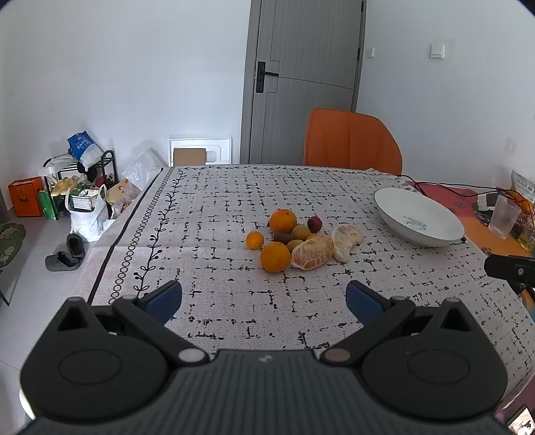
As the crow flies, the dark red fruit at 314,224 to the rack at 104,160 is 69.8 inches.
In reality, the small orange at 276,256 is 1.5 inches wide.
The segment joining the plate at 415,216 and the small orange at 276,256 has a length of 14.1 inches.
